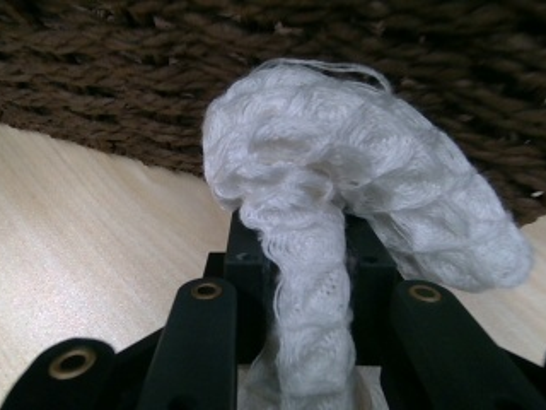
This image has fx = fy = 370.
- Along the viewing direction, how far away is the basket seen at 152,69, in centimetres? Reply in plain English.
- It's 9.0 centimetres away.
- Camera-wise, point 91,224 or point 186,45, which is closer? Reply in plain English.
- It looks like point 186,45 is nearer.
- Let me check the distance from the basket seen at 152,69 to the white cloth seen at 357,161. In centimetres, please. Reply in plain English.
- 5.5 centimetres
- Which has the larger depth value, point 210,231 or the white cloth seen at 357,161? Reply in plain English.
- Looks like point 210,231.
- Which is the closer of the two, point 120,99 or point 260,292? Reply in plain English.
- Point 260,292 is the nearer one.
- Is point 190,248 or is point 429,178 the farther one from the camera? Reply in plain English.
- It would be point 190,248.
